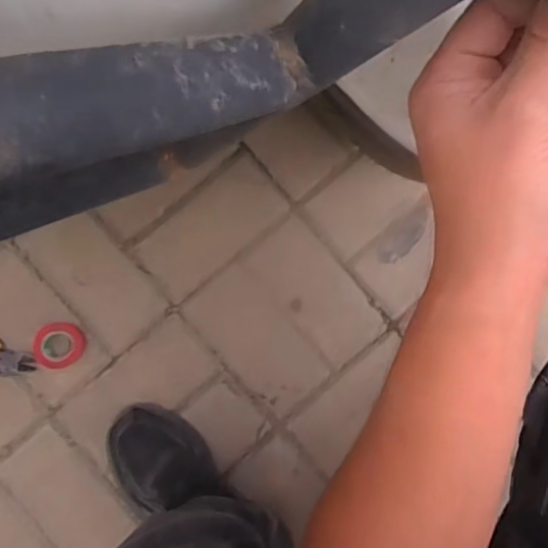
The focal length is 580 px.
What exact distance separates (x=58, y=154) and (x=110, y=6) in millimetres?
76

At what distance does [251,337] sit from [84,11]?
0.57m

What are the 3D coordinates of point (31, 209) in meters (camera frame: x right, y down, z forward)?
(-0.152, -0.041, 0.362)

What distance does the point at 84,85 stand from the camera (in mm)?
154

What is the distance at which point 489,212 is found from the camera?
0.22 metres

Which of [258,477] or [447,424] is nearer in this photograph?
[447,424]

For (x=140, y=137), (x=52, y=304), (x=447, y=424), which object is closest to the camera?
(x=140, y=137)

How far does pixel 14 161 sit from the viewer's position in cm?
14.3

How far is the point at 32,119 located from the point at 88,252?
24.00 inches

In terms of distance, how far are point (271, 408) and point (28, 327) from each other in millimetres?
321

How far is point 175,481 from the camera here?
0.66 m

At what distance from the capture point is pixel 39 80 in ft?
0.47

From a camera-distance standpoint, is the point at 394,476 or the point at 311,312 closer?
the point at 394,476

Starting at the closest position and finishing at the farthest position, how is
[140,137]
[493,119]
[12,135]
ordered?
[12,135], [140,137], [493,119]

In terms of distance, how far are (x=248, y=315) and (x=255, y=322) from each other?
1.3 cm

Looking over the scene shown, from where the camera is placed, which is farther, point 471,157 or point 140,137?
point 471,157

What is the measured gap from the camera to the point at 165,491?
2.144 feet

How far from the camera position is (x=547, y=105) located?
20.4 cm

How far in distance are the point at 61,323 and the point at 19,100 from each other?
61.6 cm

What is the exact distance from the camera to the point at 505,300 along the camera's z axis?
237 mm

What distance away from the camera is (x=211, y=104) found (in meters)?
0.19

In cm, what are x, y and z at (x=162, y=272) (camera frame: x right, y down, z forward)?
(-14.2, -0.2, 73.7)

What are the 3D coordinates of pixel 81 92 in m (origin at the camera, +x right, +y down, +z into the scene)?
(-0.051, -0.048, 0.153)
